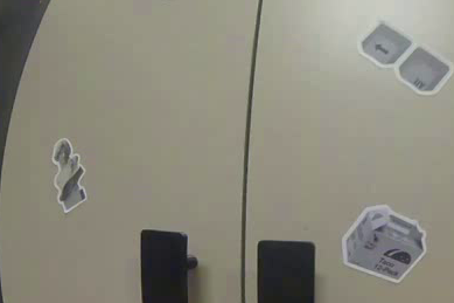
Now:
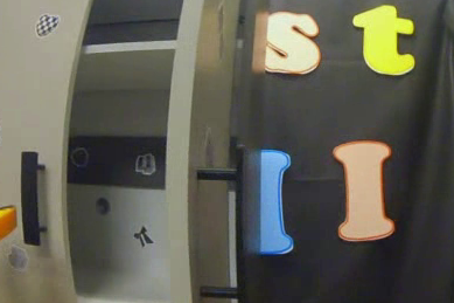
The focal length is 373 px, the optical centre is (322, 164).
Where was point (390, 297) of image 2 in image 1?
out of view
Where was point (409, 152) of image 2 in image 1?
out of view
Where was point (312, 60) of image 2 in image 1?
out of view
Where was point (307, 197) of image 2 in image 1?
out of view
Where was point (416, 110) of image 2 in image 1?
out of view
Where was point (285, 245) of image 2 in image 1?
out of view
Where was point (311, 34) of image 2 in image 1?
out of view
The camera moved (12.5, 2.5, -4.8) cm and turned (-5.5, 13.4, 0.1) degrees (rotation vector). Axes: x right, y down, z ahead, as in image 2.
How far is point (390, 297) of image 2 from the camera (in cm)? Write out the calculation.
Same point in image 1: out of view, so can't triangulate
Depth by eye ≈ 110.4 cm
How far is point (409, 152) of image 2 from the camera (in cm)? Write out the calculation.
Same point in image 1: out of view, so can't triangulate
Depth by eye ≈ 113.9 cm
